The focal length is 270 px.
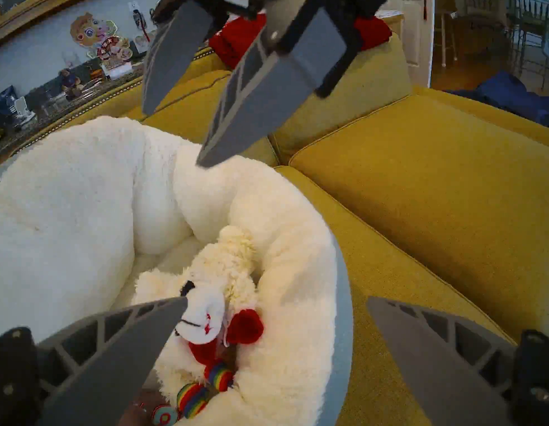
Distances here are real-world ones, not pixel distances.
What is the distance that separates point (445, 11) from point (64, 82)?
360.9 centimetres

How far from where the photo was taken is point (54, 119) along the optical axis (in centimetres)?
107.5

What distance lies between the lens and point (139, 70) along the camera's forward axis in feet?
4.227

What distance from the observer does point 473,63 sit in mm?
2829

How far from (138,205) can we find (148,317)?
0.337 metres

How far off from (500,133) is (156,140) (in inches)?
32.80

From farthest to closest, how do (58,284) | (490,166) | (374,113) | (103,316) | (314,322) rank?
(374,113)
(490,166)
(58,284)
(314,322)
(103,316)

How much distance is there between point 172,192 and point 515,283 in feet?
1.818

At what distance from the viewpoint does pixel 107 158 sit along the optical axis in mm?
319

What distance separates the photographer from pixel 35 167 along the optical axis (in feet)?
0.810

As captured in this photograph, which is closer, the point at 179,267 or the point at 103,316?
the point at 103,316

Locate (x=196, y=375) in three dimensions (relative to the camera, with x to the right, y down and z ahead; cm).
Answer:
(-7.0, 14.6, 22.8)

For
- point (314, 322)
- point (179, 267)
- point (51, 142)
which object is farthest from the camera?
point (179, 267)

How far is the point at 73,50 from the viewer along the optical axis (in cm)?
146.4

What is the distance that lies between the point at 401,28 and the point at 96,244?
288.3 centimetres

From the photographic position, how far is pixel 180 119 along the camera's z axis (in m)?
0.650

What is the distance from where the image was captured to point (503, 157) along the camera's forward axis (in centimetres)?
57.9

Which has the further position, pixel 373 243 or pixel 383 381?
pixel 373 243

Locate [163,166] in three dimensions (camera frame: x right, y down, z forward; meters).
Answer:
(-0.156, -0.067, 0.377)

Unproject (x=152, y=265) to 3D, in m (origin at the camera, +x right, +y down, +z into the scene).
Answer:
(-0.195, 0.084, 0.424)

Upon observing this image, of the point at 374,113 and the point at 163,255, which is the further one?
the point at 374,113

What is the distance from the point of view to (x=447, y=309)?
37.5 centimetres

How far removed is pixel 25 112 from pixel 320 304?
5.840ft
